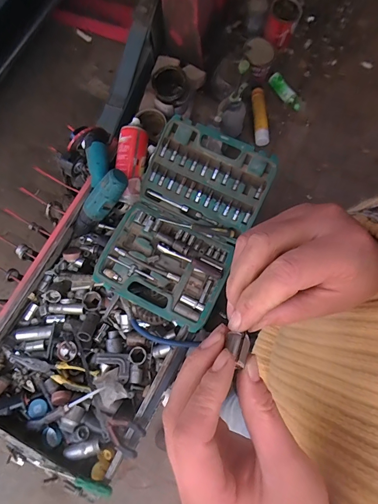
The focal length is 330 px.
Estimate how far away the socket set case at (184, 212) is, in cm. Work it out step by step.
Edge pixels: (228, 136), (143, 309)
Real size across the view ≈ 38.2 cm
Apparent size = √((228 - 143)² + (309 - 136)²) = 193 px
Distance = focal length × real size / apparent size = 330 × 38.2 / 193 = 65.3 cm
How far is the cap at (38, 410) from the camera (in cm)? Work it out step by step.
Edge pixels: (27, 409), (48, 408)
Real size across the view ≈ 4.4 cm
Apparent size = √((48 - 27)² + (409 - 408)²) = 21 px
Distance = focal length × real size / apparent size = 330 × 4.4 / 21 = 69.1 cm
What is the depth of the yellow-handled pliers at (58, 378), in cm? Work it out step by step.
Edge pixels: (10, 356), (84, 371)
Real size across the view ≈ 15.3 cm
Apparent size = √((84 - 10)² + (371 - 356)²) = 76 px
Distance = focal length × real size / apparent size = 330 × 15.3 / 76 = 66.4 cm
